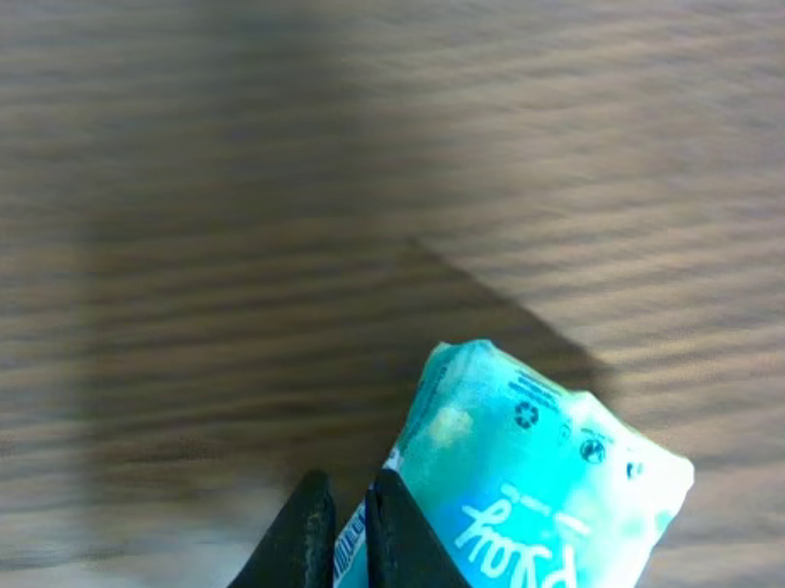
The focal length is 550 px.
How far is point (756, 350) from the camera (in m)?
0.14
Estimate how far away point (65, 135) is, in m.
0.12
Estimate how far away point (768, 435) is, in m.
0.14
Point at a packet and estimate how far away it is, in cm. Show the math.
Location: (547, 490)
Edge pixels: (405, 426), (646, 559)
Size in pixels = √((646 - 405)² + (559 - 426)²) = 275 px
Physical size ≈ 4.7 cm
Depth = focal length · physical size / size in pixels = 550 · 4.7 / 275 = 9.4 cm
